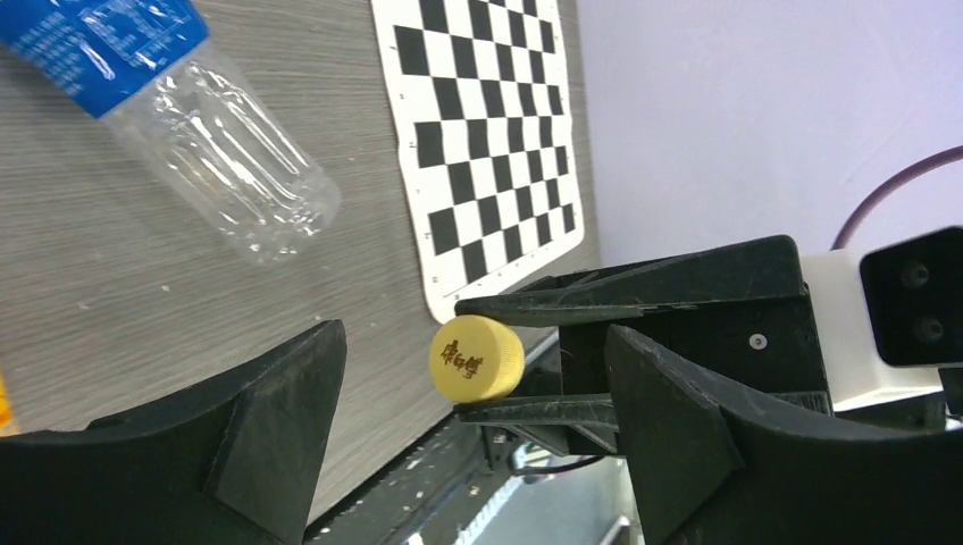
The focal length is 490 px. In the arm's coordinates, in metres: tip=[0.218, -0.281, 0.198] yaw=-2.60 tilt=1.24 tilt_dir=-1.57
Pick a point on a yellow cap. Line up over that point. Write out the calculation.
Yellow cap: pixel (476, 358)
Going straight down, the gripper lands at: (176, 323)
Gap right in the picture ≈ 0.005 m
Gap up in the picture ≈ -0.009 m
Picture right, in the arm's axes = (cos(yaw), sin(yaw)) = (cos(-2.60), sin(-2.60)) = (-0.857, -0.516)
Picture up, in the arm's axes = (-sin(yaw), cos(yaw)) = (0.516, -0.857)
Move = gap right × picture right + gap up × picture up = 0.005 × (-0.857, -0.516) + (-0.009) × (0.516, -0.857) = (-0.009, 0.005) m
Goal = tip + move = (0.218, -0.281) + (-0.009, 0.005) = (0.209, -0.276) m
Length of the move = √((-0.009)² + 0.005²) = 0.010 m
Lined up before the move (within 0.02 m)? 0.010 < 0.02, so yes
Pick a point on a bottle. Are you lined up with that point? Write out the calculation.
Bottle: pixel (125, 51)
Going straight down, the gripper lands at: (176, 323)
Gap right in the picture ≈ -0.050 m
Gap up in the picture ≈ 0.103 m
Picture right, in the arm's axes = (cos(yaw), sin(yaw)) = (cos(-2.60), sin(-2.60)) = (-0.857, -0.516)
Picture up, in the arm's axes = (-sin(yaw), cos(yaw)) = (0.516, -0.857)
Move = gap right × picture right + gap up × picture up = -0.050 × (-0.857, -0.516) + 0.103 × (0.516, -0.857) = (0.096, -0.062) m
Goal = tip + move = (0.218, -0.281) + (0.096, -0.062) = (0.314, -0.343) m
Length of the move = √(0.096² + (-0.062)²) = 0.114 m
Lined up (within 0.02 m)? 0.114 ≥ 0.02, so no
